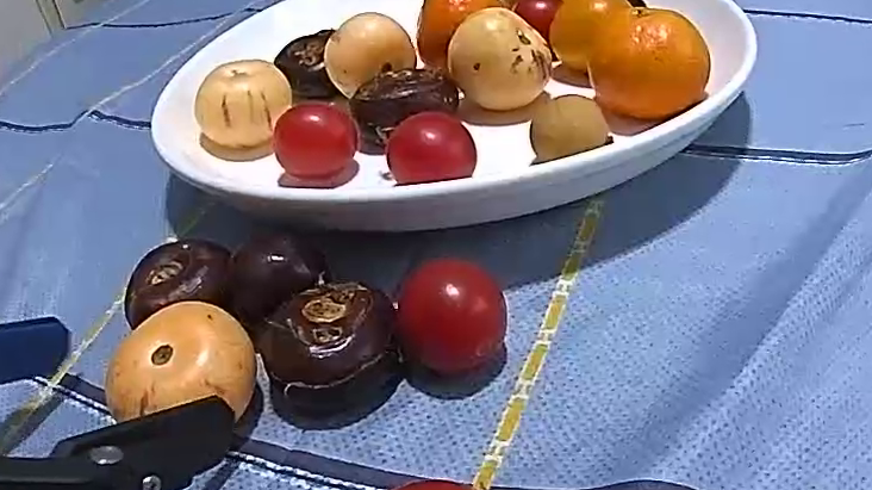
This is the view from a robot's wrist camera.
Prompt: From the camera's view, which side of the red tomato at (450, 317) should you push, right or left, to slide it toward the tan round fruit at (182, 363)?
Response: Right

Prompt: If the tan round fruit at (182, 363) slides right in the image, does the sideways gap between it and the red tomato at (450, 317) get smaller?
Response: Yes

